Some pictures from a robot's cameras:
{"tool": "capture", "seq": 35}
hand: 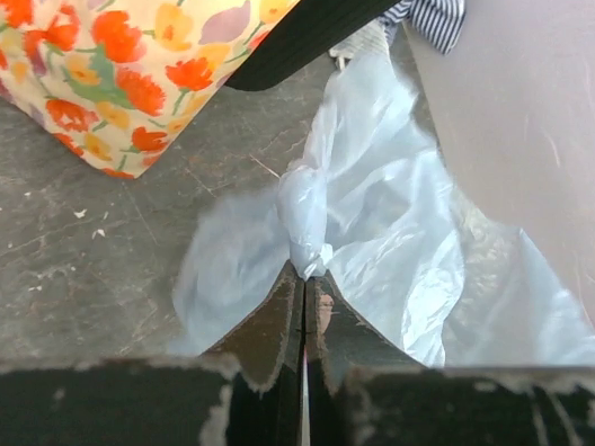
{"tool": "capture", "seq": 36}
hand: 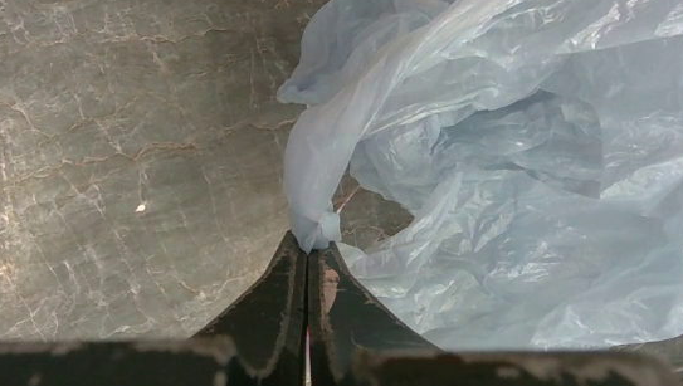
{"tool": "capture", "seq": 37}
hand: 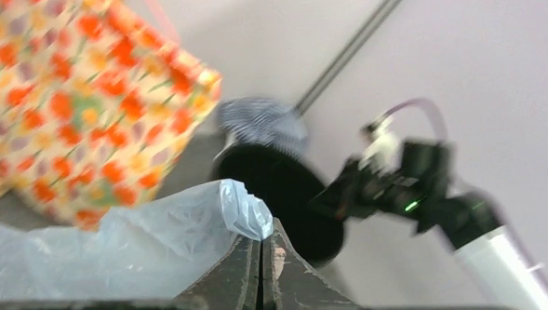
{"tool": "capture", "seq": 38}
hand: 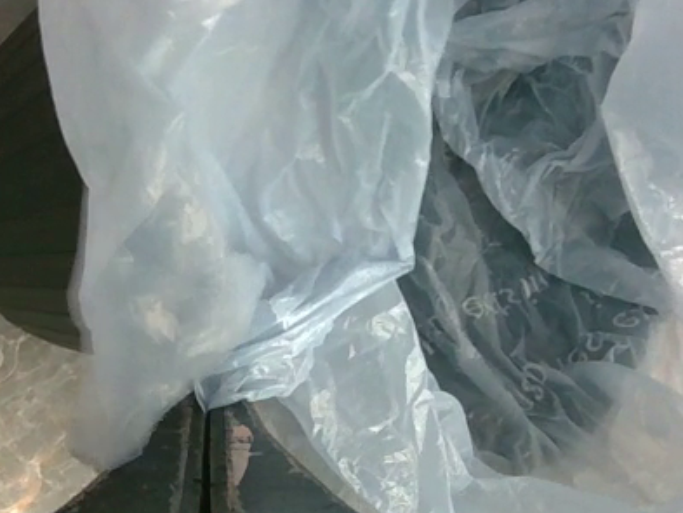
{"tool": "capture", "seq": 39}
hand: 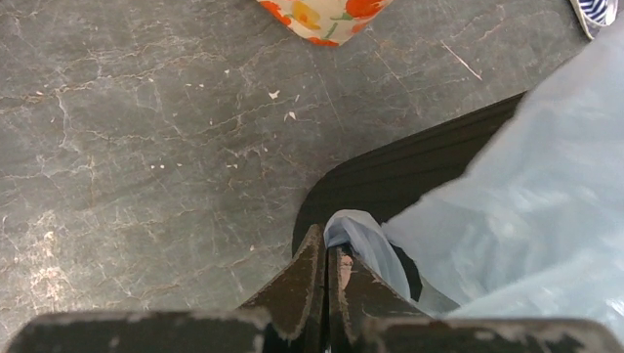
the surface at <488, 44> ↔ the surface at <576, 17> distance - 17.2 cm
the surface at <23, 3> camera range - 32.7 cm
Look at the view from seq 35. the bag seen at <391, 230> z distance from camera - 19.2 cm
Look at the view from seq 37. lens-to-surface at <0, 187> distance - 61.8 cm
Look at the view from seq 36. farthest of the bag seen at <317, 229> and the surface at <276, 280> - the bag seen at <317, 229>
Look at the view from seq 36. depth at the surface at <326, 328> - 8.3 cm
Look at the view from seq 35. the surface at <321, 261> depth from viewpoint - 13.4 cm
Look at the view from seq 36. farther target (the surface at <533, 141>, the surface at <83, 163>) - the surface at <83, 163>
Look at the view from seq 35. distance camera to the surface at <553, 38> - 71.3 cm
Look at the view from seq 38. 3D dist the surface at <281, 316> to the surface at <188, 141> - 3.6 cm
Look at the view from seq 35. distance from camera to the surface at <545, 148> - 73.7 cm
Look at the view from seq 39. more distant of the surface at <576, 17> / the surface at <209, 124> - the surface at <576, 17>
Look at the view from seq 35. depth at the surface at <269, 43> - 51.0 cm
